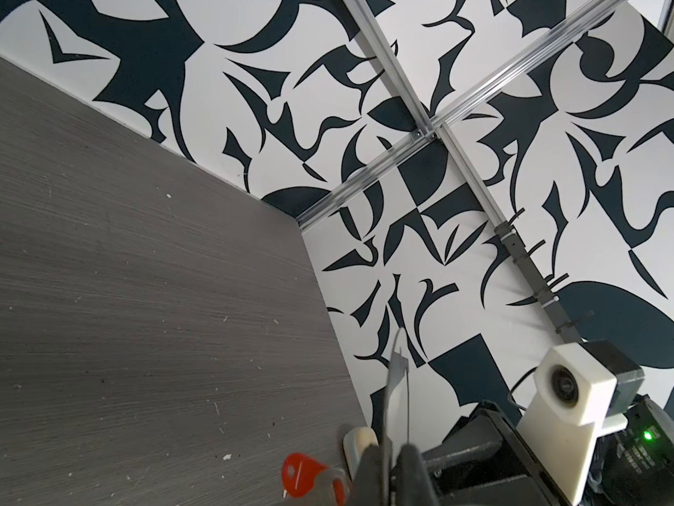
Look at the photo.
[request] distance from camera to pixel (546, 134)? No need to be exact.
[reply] Estimated at 796 millimetres.
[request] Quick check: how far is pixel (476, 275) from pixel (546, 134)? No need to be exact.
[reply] About 338 millimetres apart.
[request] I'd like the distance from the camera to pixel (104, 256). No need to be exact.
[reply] The depth is 500 millimetres.
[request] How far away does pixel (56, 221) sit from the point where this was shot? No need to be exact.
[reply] Somewhere near 474 millimetres.
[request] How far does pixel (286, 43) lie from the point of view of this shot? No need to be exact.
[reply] It's roughly 667 millimetres from the lens.
